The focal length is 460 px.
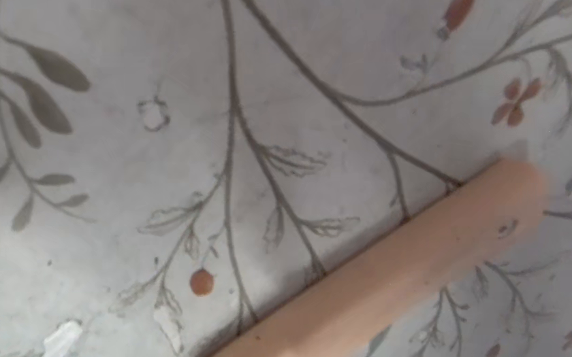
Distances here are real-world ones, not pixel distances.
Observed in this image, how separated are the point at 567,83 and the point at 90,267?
0.112m

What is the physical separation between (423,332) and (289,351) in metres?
0.055

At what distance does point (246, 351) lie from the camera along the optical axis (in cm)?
11.6

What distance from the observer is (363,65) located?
96 mm

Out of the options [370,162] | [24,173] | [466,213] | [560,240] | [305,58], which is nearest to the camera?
[24,173]

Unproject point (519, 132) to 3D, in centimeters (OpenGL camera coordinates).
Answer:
(4.9, 1.0, -13.1)

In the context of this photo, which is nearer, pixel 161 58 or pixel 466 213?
pixel 161 58

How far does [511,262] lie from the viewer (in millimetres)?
162

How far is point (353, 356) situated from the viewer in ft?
0.483

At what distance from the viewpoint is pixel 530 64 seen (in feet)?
0.395

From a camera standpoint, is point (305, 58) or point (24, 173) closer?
point (24, 173)

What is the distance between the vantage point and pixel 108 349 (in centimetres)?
9.8

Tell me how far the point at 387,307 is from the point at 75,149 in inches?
3.45

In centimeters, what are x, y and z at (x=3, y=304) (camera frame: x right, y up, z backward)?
(-5.3, -2.4, -7.8)

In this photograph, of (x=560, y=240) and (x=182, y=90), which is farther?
(x=560, y=240)

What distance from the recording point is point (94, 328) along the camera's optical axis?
0.304 ft

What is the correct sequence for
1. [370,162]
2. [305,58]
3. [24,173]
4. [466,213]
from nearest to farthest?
[24,173] → [305,58] → [370,162] → [466,213]

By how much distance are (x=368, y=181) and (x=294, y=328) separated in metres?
0.037

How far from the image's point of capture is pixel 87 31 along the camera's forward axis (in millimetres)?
63

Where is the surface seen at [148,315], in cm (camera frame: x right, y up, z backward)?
(-3.0, -2.9, -9.9)

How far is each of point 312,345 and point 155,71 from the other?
0.076 metres

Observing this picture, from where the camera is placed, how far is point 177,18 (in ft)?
0.232

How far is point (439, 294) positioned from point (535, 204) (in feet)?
0.105
